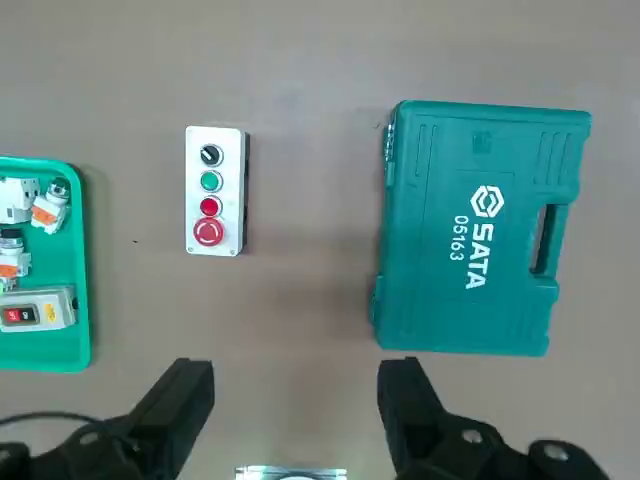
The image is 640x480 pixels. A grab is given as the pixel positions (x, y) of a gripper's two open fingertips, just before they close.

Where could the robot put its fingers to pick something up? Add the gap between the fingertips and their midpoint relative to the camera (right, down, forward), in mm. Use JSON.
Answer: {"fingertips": [[183, 189], [248, 193]], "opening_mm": 90, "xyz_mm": [-147, -72, 531]}

